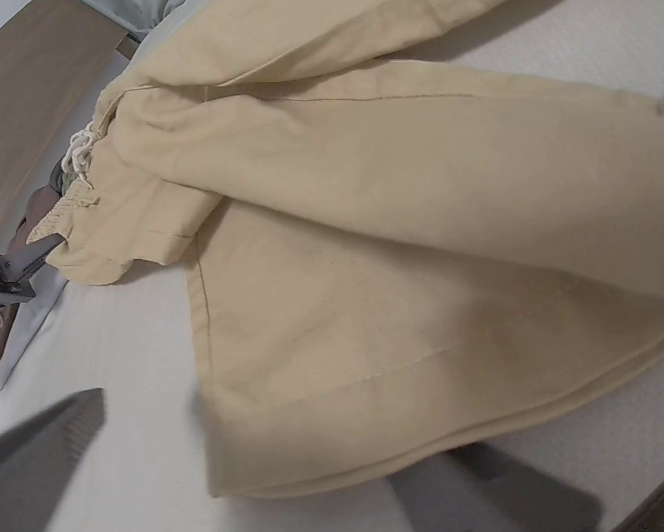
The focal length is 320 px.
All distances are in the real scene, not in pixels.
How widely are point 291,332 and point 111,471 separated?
0.116 m

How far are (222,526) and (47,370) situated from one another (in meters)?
0.246

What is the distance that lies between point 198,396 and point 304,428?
0.162 ft

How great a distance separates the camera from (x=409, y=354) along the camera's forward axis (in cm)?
7.9

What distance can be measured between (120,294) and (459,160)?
19.9 cm

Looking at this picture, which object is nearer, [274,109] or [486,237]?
[486,237]

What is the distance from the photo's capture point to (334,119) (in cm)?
10.9

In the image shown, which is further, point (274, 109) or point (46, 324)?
point (46, 324)

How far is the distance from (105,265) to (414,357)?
0.214 meters

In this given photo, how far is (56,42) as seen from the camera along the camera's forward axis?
0.682 m

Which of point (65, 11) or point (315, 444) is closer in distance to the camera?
point (315, 444)

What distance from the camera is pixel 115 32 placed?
2.860ft

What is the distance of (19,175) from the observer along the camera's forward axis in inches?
23.90

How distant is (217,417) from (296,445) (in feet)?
0.110

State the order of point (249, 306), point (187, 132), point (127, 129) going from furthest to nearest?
point (127, 129)
point (187, 132)
point (249, 306)

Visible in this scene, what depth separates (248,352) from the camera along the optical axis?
105 mm

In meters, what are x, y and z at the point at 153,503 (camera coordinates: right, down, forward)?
(-0.059, 0.093, 0.097)

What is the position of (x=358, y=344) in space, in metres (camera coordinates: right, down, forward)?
(0.007, 0.020, 0.087)

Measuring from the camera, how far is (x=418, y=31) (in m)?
0.097

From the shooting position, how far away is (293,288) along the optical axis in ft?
0.348

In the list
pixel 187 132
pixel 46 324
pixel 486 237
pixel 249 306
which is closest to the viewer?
pixel 486 237

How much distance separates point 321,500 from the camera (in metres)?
0.075

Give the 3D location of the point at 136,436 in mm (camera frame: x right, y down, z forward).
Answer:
(-80, 78, 118)
